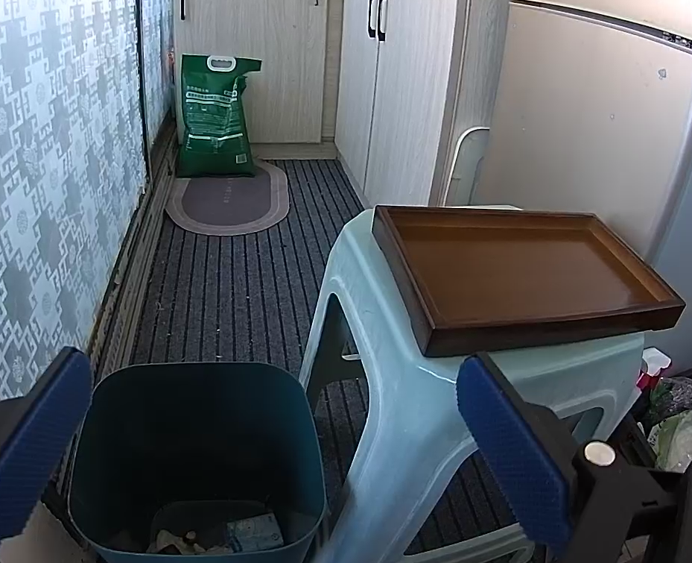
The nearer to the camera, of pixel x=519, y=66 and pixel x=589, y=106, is pixel x=589, y=106.
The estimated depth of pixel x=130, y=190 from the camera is 92.4 cm.
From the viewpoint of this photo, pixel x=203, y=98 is 137.6 cm away.
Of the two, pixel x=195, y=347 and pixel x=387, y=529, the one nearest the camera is pixel x=387, y=529.
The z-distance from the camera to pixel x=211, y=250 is 114.0 cm.
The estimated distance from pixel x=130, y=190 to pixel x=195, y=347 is 38.6 cm.
